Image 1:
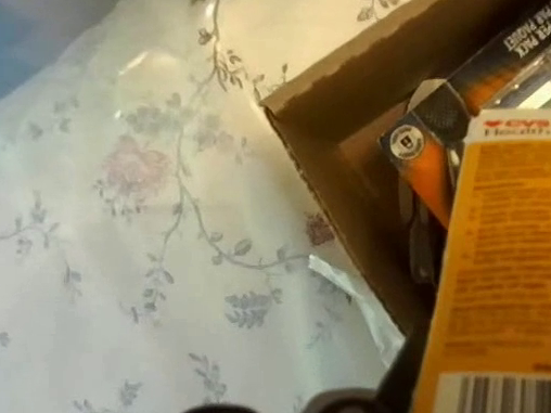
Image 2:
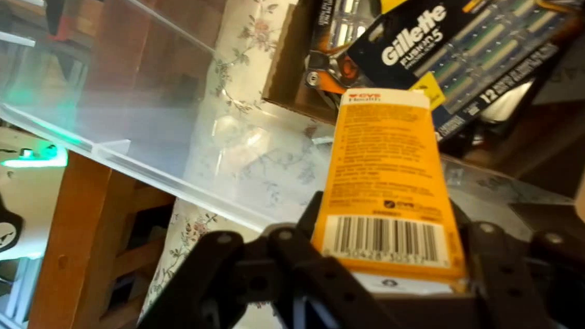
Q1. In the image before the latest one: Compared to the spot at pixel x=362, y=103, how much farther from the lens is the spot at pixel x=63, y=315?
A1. 10.2 cm

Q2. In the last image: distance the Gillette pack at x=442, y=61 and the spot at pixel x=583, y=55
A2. 11.9 cm

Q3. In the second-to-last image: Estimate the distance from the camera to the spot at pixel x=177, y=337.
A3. 41.2 cm

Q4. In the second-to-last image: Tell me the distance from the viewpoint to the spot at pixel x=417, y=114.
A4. 32.1 cm

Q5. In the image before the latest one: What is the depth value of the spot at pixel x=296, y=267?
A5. 39.4 cm

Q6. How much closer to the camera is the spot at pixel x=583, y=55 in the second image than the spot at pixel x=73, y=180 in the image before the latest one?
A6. 11.8 cm

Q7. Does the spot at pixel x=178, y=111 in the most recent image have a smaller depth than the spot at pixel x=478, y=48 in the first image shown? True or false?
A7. false

